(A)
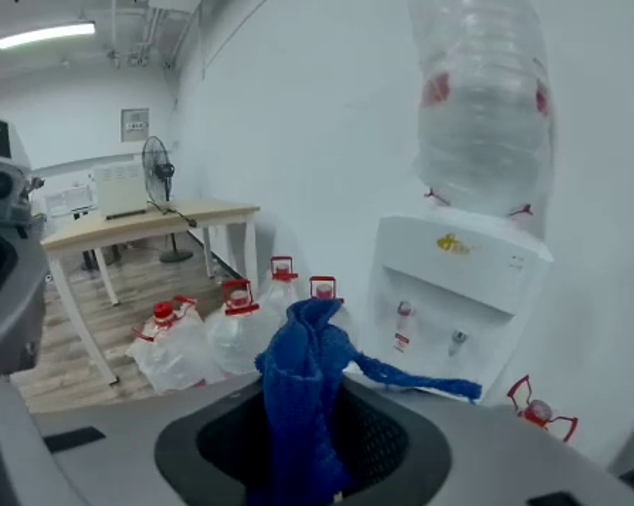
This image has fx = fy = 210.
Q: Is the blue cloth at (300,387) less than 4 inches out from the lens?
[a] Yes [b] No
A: a
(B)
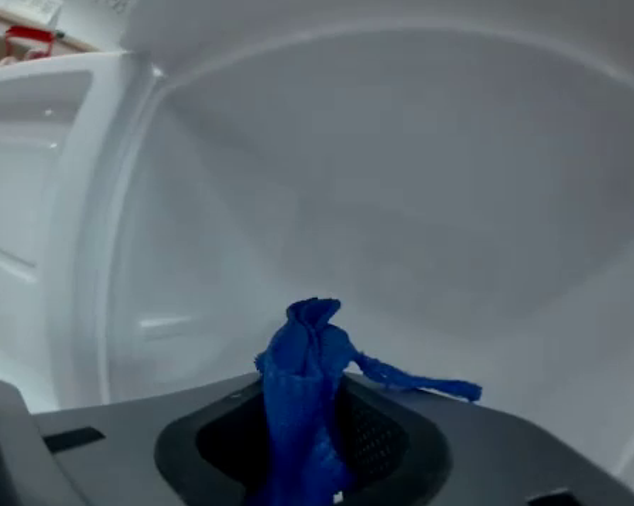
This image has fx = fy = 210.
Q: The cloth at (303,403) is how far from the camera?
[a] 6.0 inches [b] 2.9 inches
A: b
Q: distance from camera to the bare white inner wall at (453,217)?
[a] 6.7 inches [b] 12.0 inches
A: a
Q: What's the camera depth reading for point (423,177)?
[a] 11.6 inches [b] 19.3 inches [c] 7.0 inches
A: c
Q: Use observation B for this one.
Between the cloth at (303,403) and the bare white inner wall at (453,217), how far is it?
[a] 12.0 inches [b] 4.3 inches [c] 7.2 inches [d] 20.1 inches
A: c
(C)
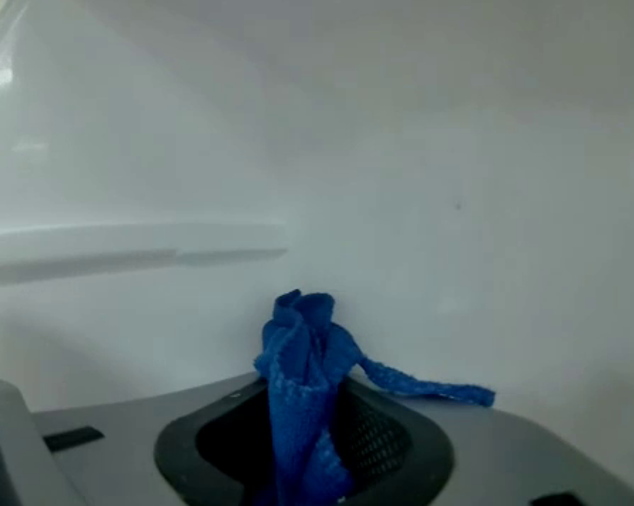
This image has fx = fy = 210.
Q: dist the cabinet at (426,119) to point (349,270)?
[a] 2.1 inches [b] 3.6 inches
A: b
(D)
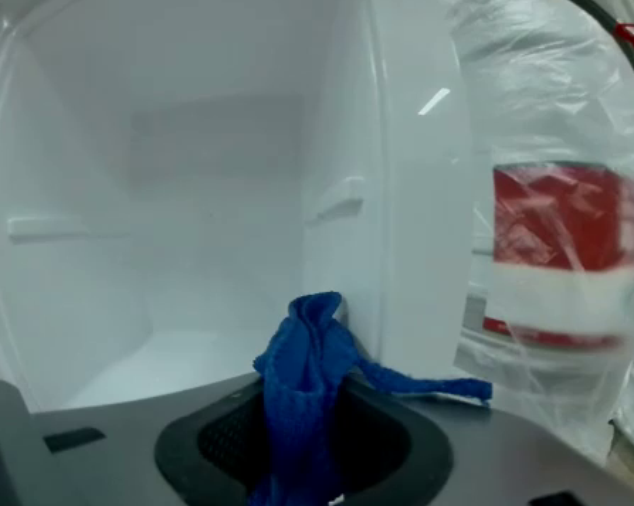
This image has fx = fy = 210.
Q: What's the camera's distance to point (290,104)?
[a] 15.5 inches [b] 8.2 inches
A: b
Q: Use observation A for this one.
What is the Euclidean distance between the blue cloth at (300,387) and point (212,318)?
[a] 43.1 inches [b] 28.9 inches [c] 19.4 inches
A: b
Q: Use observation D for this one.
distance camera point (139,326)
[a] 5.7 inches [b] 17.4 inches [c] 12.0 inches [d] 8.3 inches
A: d
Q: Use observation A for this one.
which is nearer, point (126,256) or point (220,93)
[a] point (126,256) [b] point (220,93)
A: b
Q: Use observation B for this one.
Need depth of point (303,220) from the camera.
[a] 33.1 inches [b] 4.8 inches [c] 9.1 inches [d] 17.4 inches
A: c
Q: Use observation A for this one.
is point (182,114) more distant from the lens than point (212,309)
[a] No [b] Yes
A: b
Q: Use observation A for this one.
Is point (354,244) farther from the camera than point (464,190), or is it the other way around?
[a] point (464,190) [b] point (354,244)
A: b
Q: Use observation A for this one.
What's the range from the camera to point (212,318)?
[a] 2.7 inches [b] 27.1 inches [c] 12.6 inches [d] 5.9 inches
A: b
